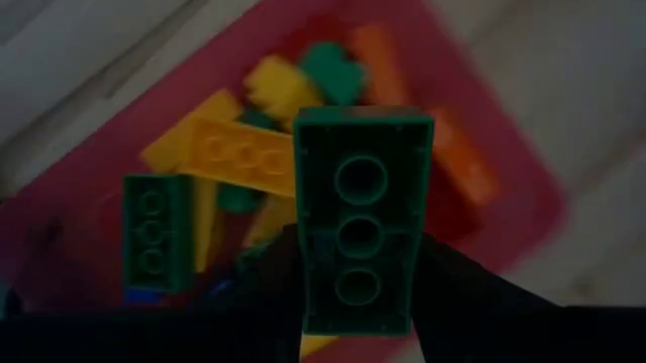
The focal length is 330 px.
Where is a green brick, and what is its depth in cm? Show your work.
Location: (361, 145)
Edges: (298, 221), (423, 221)
Size in pixels = 423 - 298 = 125 px
True size ≈ 3.1 cm
Depth = focal length · true size / size in pixels = 330 · 3.1 / 125 = 8.2 cm
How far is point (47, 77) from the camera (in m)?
0.225
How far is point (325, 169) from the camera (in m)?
0.084
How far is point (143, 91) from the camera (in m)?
0.228
